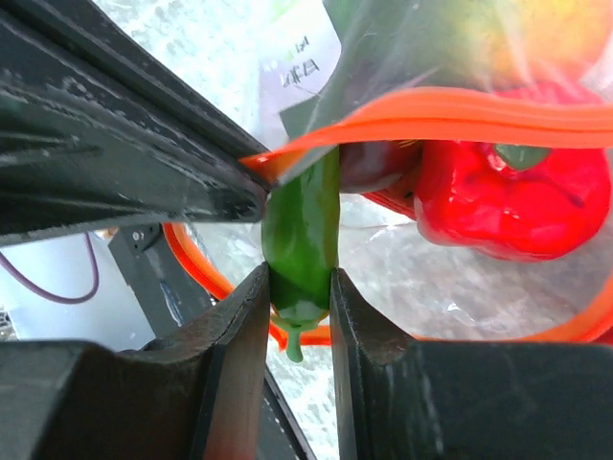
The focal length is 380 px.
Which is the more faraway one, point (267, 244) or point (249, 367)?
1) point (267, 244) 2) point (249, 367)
1
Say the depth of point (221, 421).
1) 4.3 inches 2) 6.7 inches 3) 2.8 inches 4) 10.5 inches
3
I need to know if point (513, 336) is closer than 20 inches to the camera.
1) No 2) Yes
2
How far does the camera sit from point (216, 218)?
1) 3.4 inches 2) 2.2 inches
1
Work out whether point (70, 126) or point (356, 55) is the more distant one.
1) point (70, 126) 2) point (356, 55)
2
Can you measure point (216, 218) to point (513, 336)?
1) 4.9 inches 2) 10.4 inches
2
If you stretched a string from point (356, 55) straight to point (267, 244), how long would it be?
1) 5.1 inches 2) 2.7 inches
2
